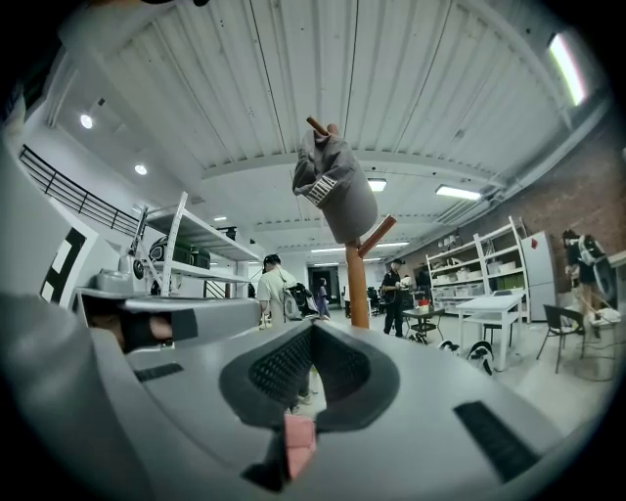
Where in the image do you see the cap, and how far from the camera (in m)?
[336, 191], 0.235 m

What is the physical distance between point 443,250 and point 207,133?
18.036 feet

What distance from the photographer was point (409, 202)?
2636 millimetres

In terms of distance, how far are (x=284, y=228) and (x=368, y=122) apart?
2.521 meters

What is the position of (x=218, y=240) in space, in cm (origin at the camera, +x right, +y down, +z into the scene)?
(-106.0, -11.6, 146.2)

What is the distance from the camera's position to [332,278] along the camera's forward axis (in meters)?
5.361

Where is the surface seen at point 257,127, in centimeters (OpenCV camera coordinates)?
(-58.6, -127.9, 120.9)

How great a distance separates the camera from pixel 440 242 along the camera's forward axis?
139.38 inches

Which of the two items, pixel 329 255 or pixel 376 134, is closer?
pixel 376 134

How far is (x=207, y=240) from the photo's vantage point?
1432 millimetres

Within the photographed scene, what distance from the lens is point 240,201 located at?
236.9cm

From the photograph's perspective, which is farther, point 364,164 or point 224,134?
point 364,164

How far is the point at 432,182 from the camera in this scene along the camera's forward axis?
2.011 meters

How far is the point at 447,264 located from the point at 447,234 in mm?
858

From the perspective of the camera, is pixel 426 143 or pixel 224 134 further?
pixel 426 143

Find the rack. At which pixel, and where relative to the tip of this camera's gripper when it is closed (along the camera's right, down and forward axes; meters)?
(357, 285), offset (0.082, 0.007, 0.139)

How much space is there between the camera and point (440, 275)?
3.451 metres

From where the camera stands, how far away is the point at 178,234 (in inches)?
47.65

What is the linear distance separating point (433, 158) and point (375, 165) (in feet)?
3.215
